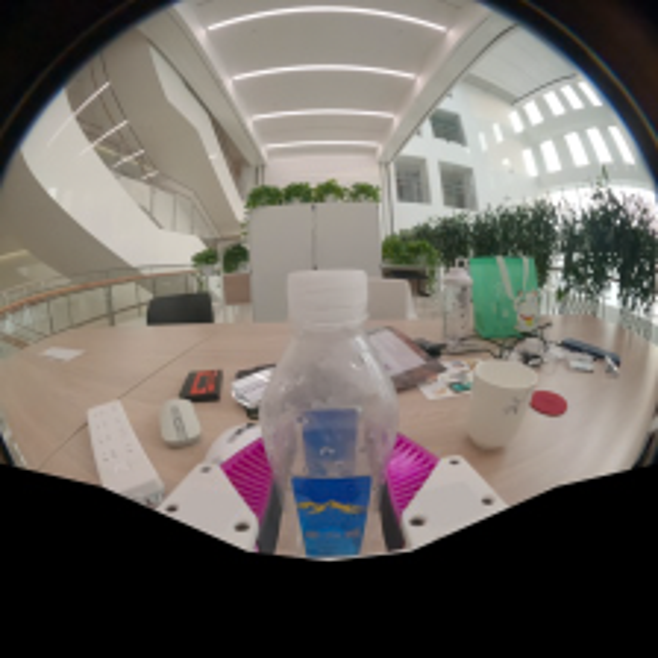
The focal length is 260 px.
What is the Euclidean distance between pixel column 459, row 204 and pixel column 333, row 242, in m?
Pixel column 333, row 242 lies at a distance from pixel column 459, row 204 of about 5.06 m.

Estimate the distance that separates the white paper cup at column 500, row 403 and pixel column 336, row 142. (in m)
The vector from the white paper cup at column 500, row 403 to pixel column 336, row 142 has a length of 8.75 m.

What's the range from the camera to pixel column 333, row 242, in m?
The camera depth at pixel column 333, row 242 is 2.86 m.

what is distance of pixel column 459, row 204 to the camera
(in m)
Relative to the camera, pixel column 459, row 204 sits at a depth of 5.71 m.

